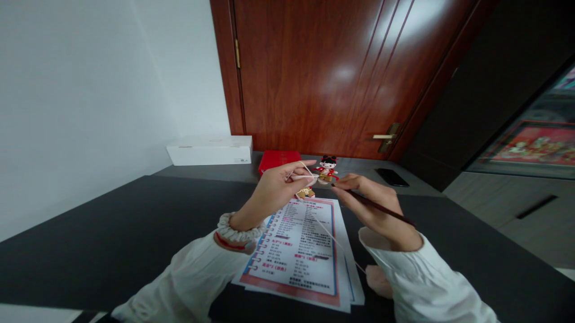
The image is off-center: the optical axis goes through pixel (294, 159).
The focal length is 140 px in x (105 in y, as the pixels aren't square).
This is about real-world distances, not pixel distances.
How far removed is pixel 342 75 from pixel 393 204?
801 mm

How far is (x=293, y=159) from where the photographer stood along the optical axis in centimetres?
68.4

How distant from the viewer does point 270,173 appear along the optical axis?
0.20 metres

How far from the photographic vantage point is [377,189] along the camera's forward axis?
156mm

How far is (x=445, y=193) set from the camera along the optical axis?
62.9cm

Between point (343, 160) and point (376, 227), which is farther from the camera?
point (343, 160)

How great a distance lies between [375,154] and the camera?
929 millimetres

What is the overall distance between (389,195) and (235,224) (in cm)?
18.6

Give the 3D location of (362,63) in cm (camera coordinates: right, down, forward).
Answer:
(31.2, -58.4, 65.2)

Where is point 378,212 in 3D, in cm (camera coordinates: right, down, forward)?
(9.5, 8.1, 16.2)

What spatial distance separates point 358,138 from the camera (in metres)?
0.87

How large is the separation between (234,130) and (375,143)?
86.9 cm

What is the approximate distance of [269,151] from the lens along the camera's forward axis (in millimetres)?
679

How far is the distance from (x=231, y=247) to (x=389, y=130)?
962 millimetres

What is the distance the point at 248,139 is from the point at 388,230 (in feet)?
2.52

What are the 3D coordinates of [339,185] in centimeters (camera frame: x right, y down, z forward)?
(5.8, 4.6, 18.4)

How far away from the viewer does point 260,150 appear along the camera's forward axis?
95.7 centimetres

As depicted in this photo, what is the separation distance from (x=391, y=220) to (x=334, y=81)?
0.81 m

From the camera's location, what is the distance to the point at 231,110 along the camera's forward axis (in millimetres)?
791
